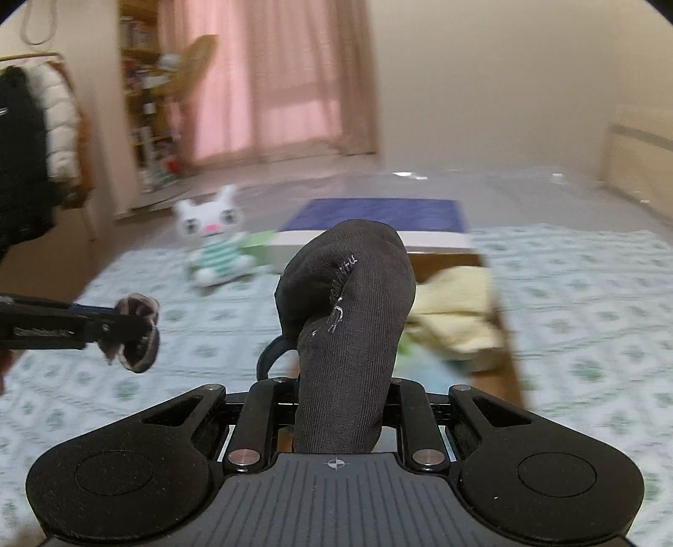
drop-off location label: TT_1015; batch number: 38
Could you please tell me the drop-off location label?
The drop-off location label is TT_1015.

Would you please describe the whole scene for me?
A black gripper in the foreground holds a dark grey piece of fabric, and another black gripper at the left holds a smaller greyish bundle. Behind them, a white plush toy and an open box with fabric inside rest on a pale patterned sheet. Pink curtains, shelves and hanging jackets can be seen in the background.

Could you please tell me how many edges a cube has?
Twelve edges

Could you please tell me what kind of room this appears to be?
It appears to be a bedroom, with a patterned sheet spread out like bedding.

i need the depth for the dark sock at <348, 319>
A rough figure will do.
roughly 9cm

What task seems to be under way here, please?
Grippers seem to be picking up and handling fabric items, perhaps to sort or tidy them.

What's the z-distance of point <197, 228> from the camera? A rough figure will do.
roughly 52cm

